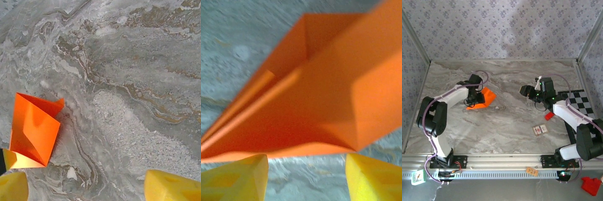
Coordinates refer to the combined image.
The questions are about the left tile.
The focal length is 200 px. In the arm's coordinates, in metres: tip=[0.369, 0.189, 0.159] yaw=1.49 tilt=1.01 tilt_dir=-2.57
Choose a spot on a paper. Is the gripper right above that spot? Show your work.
Paper: pixel (34, 129)
Spot straight below the gripper: (187, 171)
Gap right in the picture ≈ -0.218 m
Gap up in the picture ≈ 0.067 m
Picture right, in the arm's axes = (cos(yaw), sin(yaw)) = (cos(1.49), sin(1.49)) = (0.081, 0.997)
Picture up, in the arm's axes = (-sin(yaw), cos(yaw)) = (-0.997, 0.081)
Move = gap right * picture right + gap up * picture up = -0.218 * (0.081, 0.997) + 0.067 * (-0.997, 0.081) = (-0.084, -0.212) m
Goal = tip + move = (0.369, 0.189) + (-0.084, -0.212) = (0.285, -0.023) m
Length of the move = sqrt((-0.084)^2 + (-0.212)^2) = 0.228 m
Lined up (within 0.02 m)? 0.228 >= 0.02, so no
